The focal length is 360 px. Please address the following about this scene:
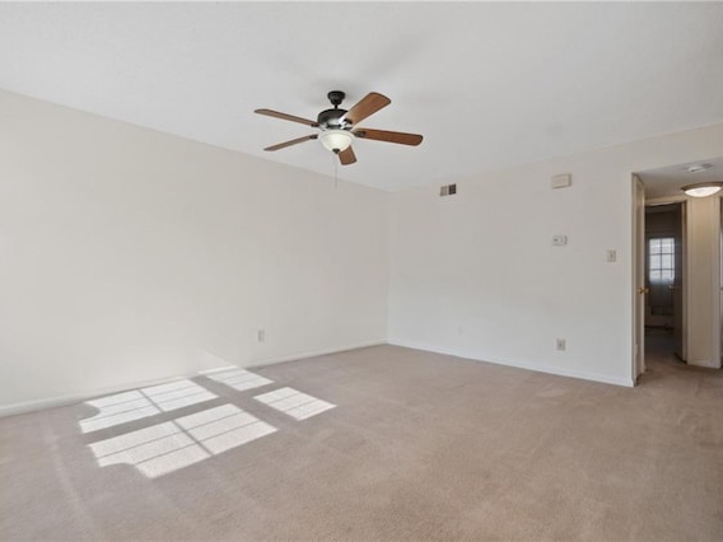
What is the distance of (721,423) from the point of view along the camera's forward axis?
281 centimetres

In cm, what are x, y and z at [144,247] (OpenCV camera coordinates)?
(-206, -22, 336)

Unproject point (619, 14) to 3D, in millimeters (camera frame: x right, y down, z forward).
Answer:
(1301, -1299, 1885)

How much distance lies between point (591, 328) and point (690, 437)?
1.49m

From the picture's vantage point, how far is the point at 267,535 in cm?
154

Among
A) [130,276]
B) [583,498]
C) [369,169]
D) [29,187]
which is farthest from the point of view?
[369,169]

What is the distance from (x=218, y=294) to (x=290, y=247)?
1098 millimetres

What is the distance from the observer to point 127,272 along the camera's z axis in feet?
10.7

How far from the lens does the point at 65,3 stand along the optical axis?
1.77 m

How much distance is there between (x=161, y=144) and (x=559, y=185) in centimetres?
420

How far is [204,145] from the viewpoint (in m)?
3.75

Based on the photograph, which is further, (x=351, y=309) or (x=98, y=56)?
(x=351, y=309)

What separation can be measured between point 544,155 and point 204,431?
4.28 meters

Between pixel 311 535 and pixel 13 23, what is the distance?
304 cm

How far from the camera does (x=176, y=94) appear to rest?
2.71 m

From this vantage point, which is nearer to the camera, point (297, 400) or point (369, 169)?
point (297, 400)

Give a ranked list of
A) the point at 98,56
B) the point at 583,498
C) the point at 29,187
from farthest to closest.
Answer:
the point at 29,187 → the point at 98,56 → the point at 583,498

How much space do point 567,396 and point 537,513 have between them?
1960 mm

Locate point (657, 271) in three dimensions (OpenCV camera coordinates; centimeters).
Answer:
(619, 1, 784)

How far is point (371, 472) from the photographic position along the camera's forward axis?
80.1 inches

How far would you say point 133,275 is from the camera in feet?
10.8

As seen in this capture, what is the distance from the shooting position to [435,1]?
1789 mm

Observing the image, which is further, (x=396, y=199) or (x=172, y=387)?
(x=396, y=199)
